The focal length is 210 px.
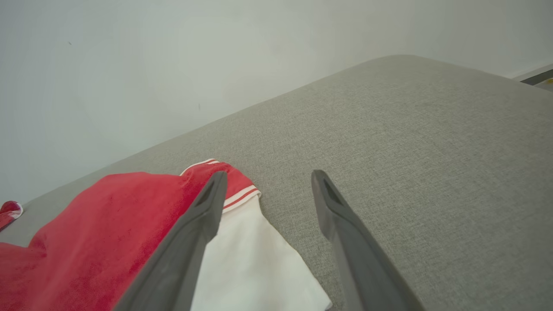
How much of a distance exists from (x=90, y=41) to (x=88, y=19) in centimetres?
4.5

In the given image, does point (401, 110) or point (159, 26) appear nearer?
point (401, 110)

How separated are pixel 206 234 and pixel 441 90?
304mm

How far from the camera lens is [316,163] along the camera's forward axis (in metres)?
0.211

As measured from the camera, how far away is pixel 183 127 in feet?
1.945

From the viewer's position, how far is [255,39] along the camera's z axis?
19.56 inches

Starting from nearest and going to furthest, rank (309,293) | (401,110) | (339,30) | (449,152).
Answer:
(309,293)
(449,152)
(401,110)
(339,30)

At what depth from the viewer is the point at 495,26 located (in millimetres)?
533

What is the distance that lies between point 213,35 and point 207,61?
2.36 inches

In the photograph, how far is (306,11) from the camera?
18.75 inches

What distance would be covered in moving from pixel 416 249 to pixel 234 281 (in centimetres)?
12.4

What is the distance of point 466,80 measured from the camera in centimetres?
25.2

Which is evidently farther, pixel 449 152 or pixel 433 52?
pixel 433 52

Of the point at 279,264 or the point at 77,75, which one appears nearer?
the point at 279,264

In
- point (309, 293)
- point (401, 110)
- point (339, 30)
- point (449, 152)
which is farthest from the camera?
point (339, 30)

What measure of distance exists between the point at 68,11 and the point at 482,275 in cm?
75.8

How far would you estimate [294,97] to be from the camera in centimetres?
36.9

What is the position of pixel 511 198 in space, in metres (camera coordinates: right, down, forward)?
(0.154, 0.018, 0.131)

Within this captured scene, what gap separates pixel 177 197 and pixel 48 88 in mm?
600

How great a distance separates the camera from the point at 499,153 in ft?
0.517

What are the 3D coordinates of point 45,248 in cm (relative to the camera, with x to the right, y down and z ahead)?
(-23.0, 7.6, 19.3)

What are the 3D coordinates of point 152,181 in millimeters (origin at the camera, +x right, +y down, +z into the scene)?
(-125, 10, 207)

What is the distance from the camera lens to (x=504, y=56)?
1.910 feet
